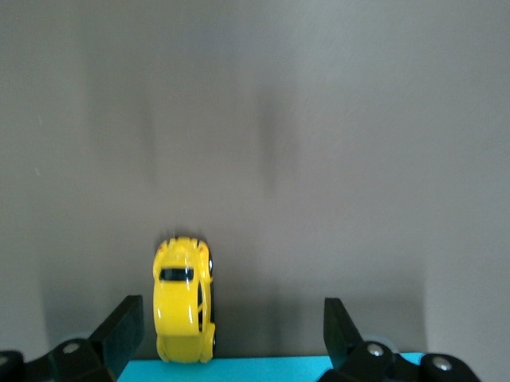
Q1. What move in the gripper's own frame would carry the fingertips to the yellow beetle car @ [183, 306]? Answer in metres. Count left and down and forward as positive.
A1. (0.043, 0.033, 0.061)

